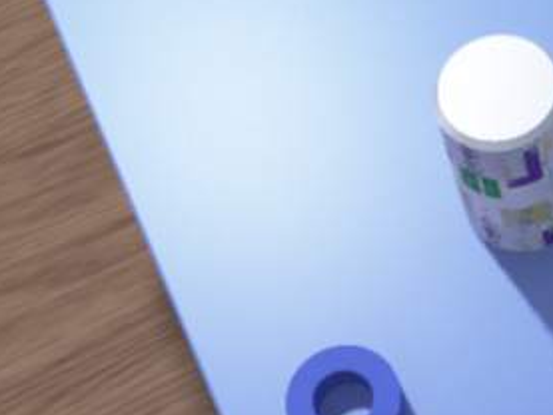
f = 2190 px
Operator: Give the depth of the spot at pixel (290,338) relative to the camera. (in mm) Digits only.
Robot: 1160
Operator: Need depth of the spot at pixel (294,410) from the camera. (in mm) Digits only.
Robot: 1120
Operator: What's the depth of the spot at pixel (190,250) in this frame (mm)? Digits only.
Robot: 1196
Operator: For this image, is the spot at pixel (320,390) less than 2000 mm away from the camera?
Robot: Yes
Operator: what depth is the spot at pixel (186,372) at
(in mm) Digits only.
Robot: 1873
